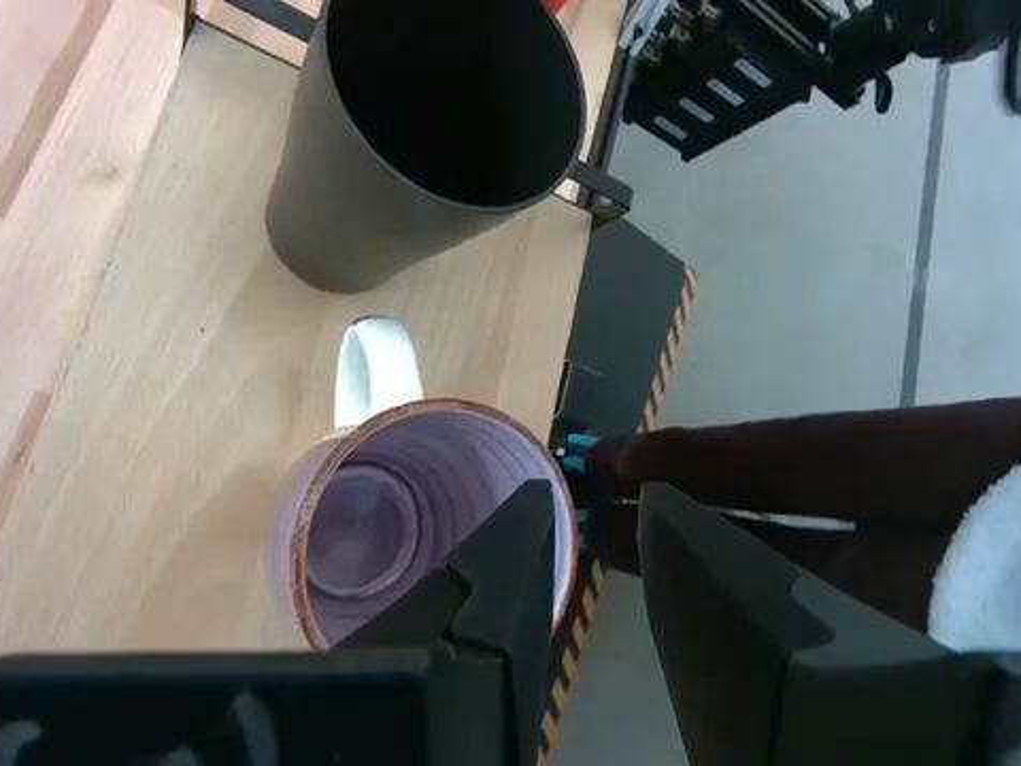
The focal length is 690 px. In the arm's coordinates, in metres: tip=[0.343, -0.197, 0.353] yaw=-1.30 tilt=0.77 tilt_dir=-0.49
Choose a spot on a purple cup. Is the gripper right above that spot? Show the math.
Purple cup: at (409, 477)
Going straight down, the gripper lands at: (286, 516)
Error right in the picture: about 0.042 m
Error up in the picture: about 0.015 m
Picture right, in the arm's axes = (cos(yaw), sin(yaw)) = (cos(-1.30), sin(-1.30)) = (0.267, -0.964)
Picture up, in the arm's axes = (-sin(yaw), cos(yaw)) = (0.964, 0.267)
Move = error right * picture right + error up * picture up = 0.042 * (0.267, -0.964) + 0.015 * (0.964, 0.267) = (0.026, -0.036) m
Goal = tip + move = (0.343, -0.197) + (0.026, -0.036) = (0.369, -0.233) m
Length of the move = sqrt(0.026^2 + (-0.036)^2) = 0.044 m
Lined up (within 0.02 m)? 0.044 >= 0.02, so no
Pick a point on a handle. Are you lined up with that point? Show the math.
Handle: at (375, 360)
Going straight down, the gripper lands at: (286, 516)
Error right in the picture: about 0.002 m
Error up in the picture: about 0.046 m
Picture right, in the arm's axes = (cos(yaw), sin(yaw)) = (cos(-1.30), sin(-1.30)) = (0.267, -0.964)
Picture up, in the arm's axes = (-sin(yaw), cos(yaw)) = (0.964, 0.267)
Move = error right * picture right + error up * picture up = 0.002 * (0.267, -0.964) + 0.046 * (0.964, 0.267) = (0.045, 0.010) m
Goal = tip + move = (0.343, -0.197) + (0.045, 0.010) = (0.388, -0.187) m
Length of the move = sqrt(0.045^2 + 0.010^2) = 0.046 m
Lined up (within 0.02 m)? 0.046 >= 0.02, so no
